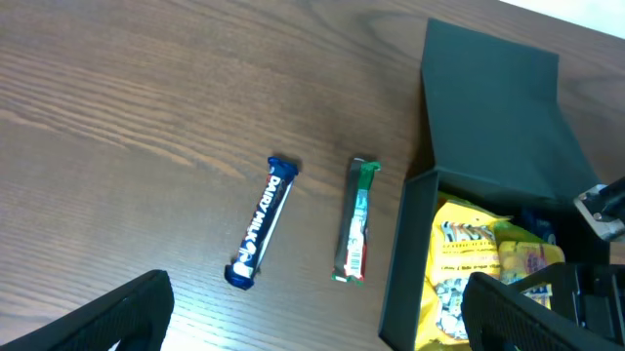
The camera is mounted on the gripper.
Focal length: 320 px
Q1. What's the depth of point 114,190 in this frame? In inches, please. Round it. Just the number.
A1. 14

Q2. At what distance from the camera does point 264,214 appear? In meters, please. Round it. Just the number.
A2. 0.33

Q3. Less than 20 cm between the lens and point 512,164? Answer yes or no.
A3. no

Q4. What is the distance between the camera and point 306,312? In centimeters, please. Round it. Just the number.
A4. 35

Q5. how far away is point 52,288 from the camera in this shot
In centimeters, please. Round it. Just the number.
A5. 32

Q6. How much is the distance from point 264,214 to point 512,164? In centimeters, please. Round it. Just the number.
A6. 27

